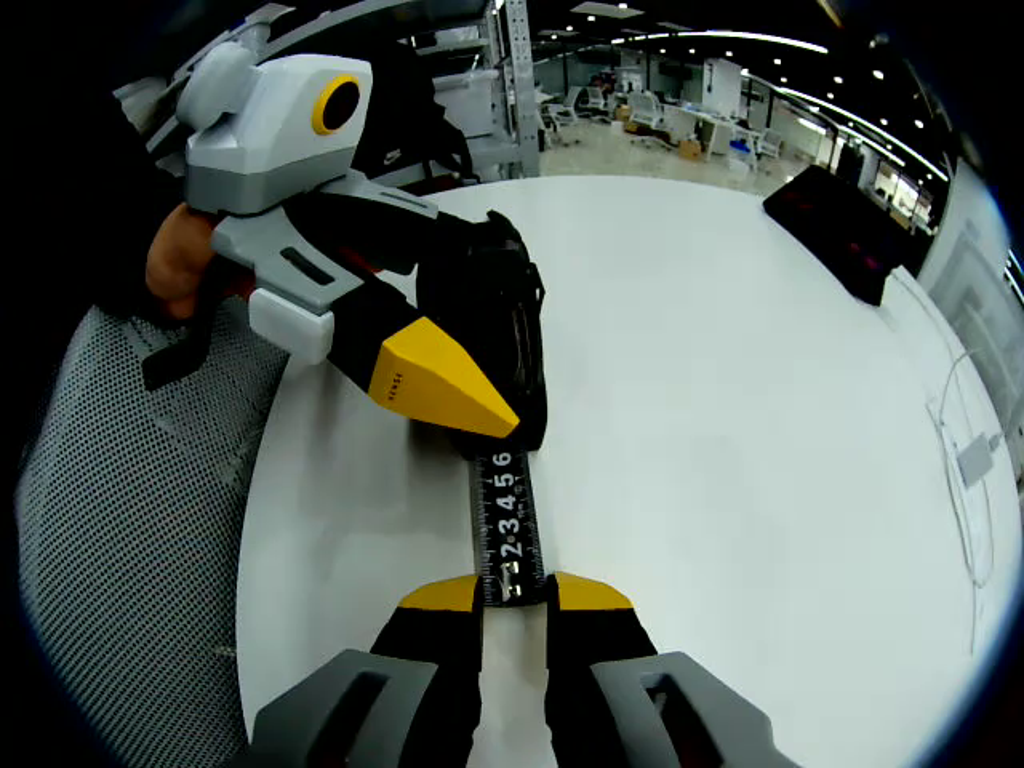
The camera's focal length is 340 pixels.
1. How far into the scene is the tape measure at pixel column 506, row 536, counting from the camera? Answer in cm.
11.7
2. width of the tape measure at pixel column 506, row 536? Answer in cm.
2.3
